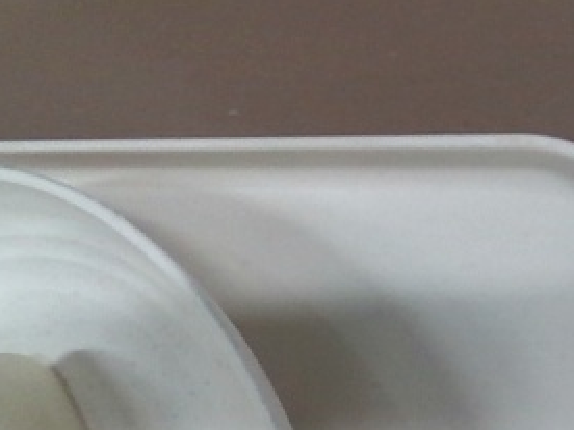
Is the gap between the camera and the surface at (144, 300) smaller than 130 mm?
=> no
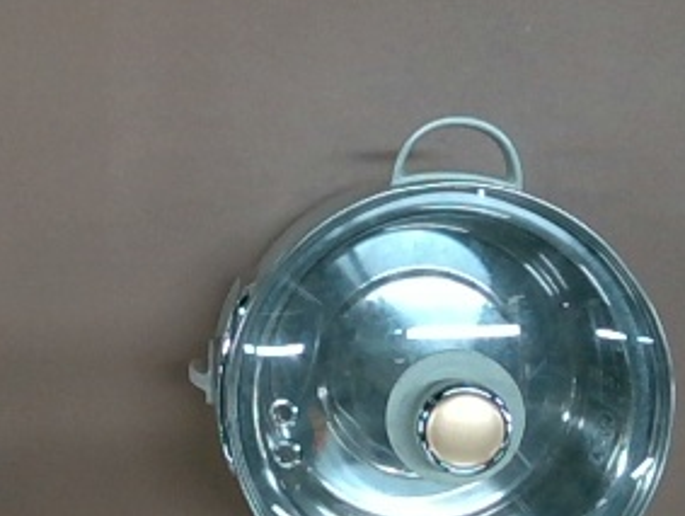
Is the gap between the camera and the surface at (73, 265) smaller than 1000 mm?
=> yes
